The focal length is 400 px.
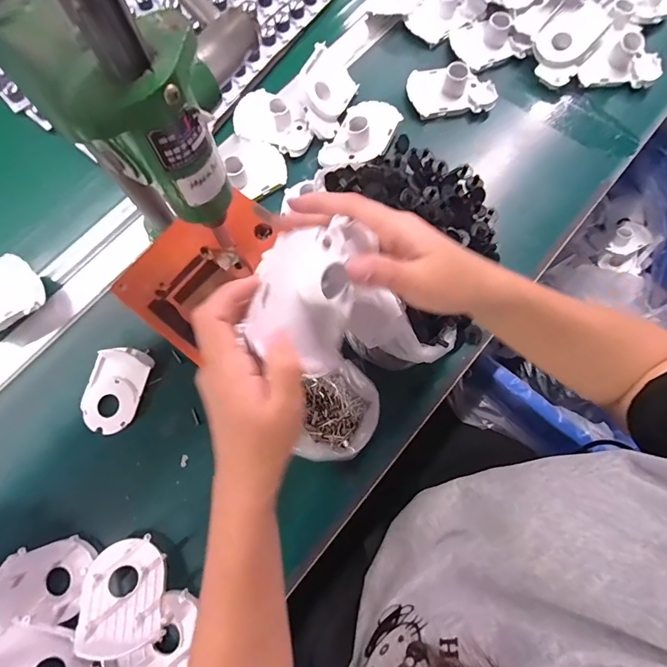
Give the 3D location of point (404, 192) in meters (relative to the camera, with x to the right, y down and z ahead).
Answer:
(0.073, -0.144, 0.409)

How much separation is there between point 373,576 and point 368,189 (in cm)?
38.8

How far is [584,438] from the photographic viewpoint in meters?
0.52

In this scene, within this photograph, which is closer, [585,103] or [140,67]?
[140,67]

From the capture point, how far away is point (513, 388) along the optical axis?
54.5 cm

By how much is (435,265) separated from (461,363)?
200 millimetres

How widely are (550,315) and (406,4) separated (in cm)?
47.2

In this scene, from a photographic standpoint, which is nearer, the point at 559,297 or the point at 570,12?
the point at 559,297

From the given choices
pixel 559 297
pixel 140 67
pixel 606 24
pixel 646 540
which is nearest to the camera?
pixel 140 67

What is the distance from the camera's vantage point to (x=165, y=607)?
344 mm

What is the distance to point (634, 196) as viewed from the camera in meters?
0.71

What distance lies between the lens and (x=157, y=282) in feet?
1.20

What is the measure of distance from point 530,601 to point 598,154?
0.48 metres

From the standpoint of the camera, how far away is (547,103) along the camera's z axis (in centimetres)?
48.7

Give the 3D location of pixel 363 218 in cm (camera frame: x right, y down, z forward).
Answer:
(1.9, -7.3, 25.4)

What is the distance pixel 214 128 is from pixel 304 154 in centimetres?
11.7

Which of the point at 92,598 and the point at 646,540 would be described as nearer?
the point at 646,540

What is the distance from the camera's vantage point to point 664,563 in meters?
0.20

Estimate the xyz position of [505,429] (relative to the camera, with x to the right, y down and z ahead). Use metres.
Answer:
(0.246, 0.137, 0.570)

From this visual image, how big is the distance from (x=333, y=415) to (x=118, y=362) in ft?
0.73

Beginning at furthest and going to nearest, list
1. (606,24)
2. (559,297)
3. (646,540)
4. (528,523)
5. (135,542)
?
(606,24), (135,542), (559,297), (528,523), (646,540)

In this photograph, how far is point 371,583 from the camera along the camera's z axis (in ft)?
1.32

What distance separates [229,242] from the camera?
323 mm
